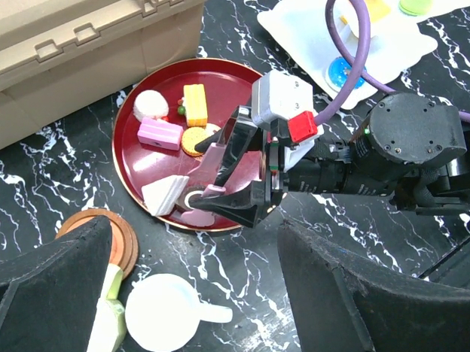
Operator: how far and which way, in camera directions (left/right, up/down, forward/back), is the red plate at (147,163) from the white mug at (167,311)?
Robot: Left: 4.6 centimetres / up: 18.3 centimetres / forward: 14.4 centimetres
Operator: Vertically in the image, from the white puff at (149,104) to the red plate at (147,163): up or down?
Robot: Down
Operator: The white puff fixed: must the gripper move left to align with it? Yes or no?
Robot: Yes
